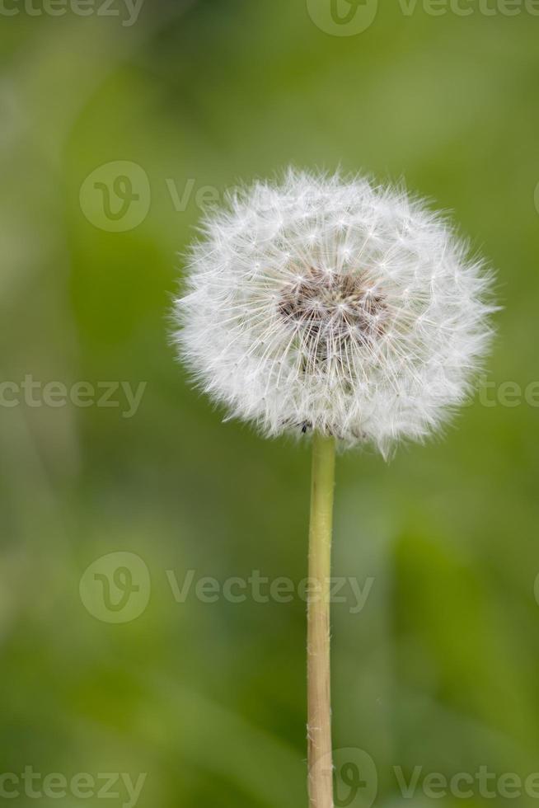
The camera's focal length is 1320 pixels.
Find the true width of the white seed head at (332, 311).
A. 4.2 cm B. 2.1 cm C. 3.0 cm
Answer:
A. 4.2 cm
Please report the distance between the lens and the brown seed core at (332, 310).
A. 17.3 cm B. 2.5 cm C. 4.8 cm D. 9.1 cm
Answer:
A. 17.3 cm
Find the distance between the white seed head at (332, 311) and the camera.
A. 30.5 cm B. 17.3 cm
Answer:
B. 17.3 cm
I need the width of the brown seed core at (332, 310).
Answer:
1.4 cm
